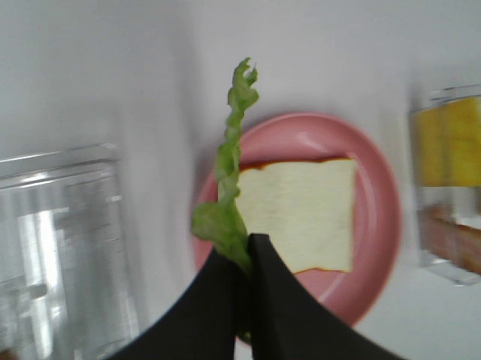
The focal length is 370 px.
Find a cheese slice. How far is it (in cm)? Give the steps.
Location: (297, 202)
Edges: (295, 161), (298, 271)
Span in the image = √((298 - 295)² + (271 - 161)²) = 110 px
Actual span ≈ 9.8 cm
Depth = focal length × actual span / span in the image = 370 × 9.8 / 110 = 33.0 cm
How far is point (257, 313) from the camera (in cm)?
8.9
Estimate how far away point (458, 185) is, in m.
0.354
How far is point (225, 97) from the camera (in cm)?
33.4
